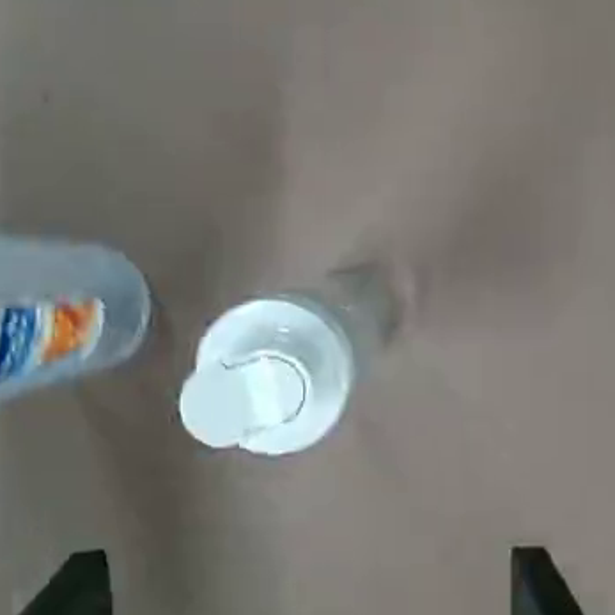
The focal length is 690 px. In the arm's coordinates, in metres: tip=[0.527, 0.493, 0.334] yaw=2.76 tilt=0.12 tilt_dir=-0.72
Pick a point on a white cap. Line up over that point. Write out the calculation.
White cap: pixel (268, 389)
Where the gripper would land: (397, 352)
Gap right in the picture ≈ -0.029 m
Gap up in the picture ≈ 0.023 m (measured parallel to the ground, though from here the point appears below the landing spot)
Picture right, in the arm's axes = (cos(yaw), sin(yaw)) = (cos(2.76), sin(2.76)) = (-0.928, 0.372)
Picture up, in the arm's axes = (-sin(yaw), cos(yaw)) = (-0.372, -0.928)
Move = gap right × picture right + gap up × picture up = -0.029 × (-0.928, 0.372) + 0.023 × (-0.372, -0.928) = (0.018, -0.032) m
Goal = tip + move = (0.527, 0.493) + (0.018, -0.032) = (0.545, 0.461) m
Length of the move = √(0.018² + (-0.032)²) = 0.037 m
Lined up before moving (within 0.02 m)? 0.037 ≥ 0.02, so no
